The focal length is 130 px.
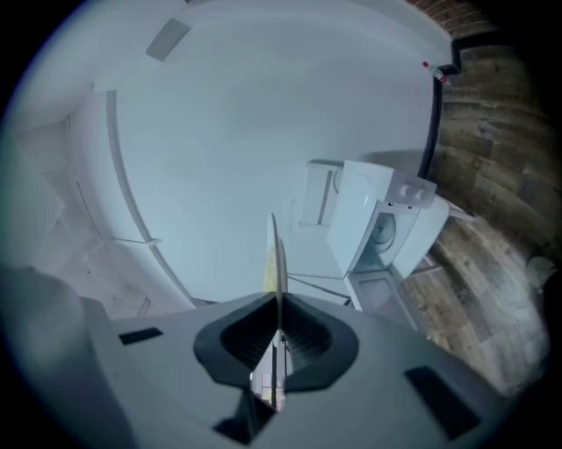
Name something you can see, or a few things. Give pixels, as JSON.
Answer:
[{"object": "plate", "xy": [277, 255]}, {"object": "microwave", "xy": [374, 229]}]

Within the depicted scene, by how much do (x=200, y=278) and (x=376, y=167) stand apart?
61.71 inches

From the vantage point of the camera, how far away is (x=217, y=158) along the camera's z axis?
59.6 centimetres

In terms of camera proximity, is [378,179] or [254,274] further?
[254,274]

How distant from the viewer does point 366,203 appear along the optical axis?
393mm

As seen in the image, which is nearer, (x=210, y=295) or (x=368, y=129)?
(x=368, y=129)

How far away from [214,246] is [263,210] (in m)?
0.498

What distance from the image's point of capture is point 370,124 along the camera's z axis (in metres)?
0.480

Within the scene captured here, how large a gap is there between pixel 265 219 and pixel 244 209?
140 millimetres

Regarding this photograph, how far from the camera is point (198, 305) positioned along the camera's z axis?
5.107ft

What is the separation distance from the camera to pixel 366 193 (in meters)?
0.393

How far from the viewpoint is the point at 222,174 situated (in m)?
0.642

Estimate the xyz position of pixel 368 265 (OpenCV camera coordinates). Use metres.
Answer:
(0.402, 0.188, 0.537)

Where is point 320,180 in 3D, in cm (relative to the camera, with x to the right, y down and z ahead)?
(19.4, -22.2, 62.1)

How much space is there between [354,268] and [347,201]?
0.970 ft

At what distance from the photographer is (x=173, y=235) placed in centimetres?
87.5

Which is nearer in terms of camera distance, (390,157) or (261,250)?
(390,157)

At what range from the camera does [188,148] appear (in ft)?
1.829
